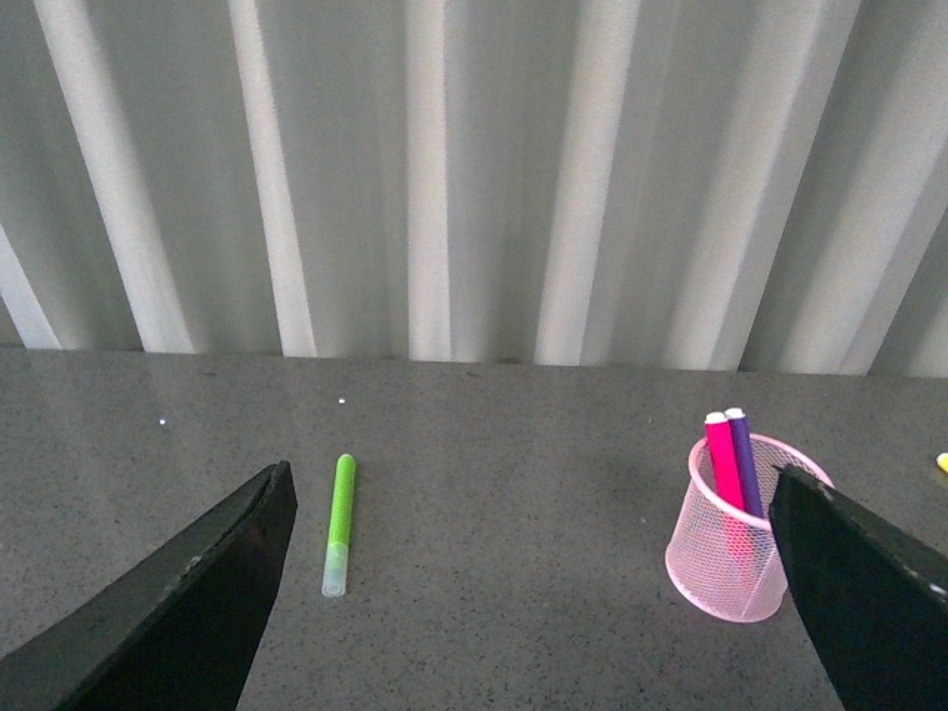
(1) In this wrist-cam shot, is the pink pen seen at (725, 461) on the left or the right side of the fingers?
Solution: right
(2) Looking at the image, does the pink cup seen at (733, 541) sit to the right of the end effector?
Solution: yes
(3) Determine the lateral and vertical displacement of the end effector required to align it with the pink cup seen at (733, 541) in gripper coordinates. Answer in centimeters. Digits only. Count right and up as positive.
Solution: (15.2, -20.7)
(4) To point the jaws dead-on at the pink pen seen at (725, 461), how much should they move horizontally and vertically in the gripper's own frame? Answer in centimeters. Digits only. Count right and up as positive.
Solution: (15.3, -17.4)
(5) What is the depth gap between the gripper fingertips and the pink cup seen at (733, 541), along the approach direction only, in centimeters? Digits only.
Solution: 18.2
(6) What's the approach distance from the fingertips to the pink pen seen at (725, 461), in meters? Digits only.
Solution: 0.219
